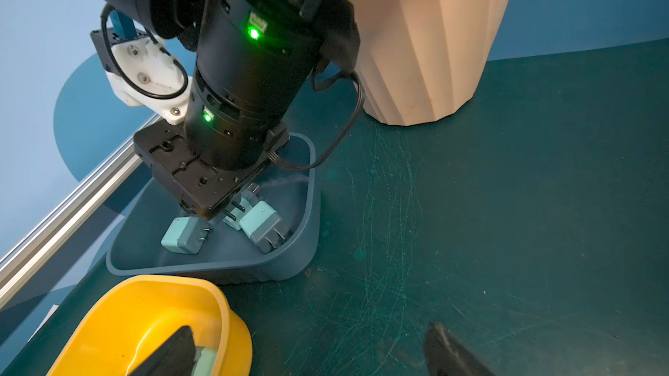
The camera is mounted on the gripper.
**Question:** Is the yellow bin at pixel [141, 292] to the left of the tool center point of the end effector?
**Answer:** Yes

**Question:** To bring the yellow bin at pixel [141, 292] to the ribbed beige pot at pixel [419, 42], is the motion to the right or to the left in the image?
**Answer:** Right

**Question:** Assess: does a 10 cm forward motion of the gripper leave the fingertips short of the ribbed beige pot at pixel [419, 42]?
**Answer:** Yes

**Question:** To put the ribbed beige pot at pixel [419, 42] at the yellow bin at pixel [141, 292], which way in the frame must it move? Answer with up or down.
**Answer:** Down

